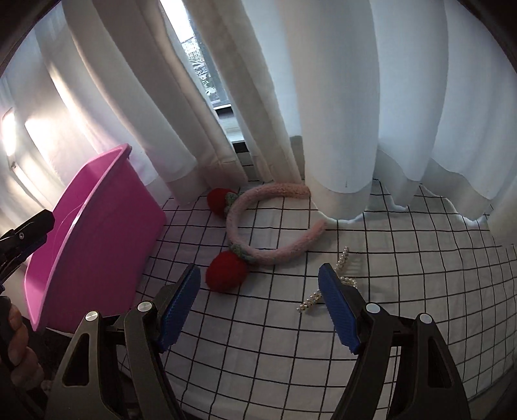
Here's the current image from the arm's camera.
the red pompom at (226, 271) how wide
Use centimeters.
5.3 centimetres.

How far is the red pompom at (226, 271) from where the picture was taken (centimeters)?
27.2 centimetres.

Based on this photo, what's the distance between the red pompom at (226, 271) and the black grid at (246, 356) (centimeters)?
12.5 centimetres.

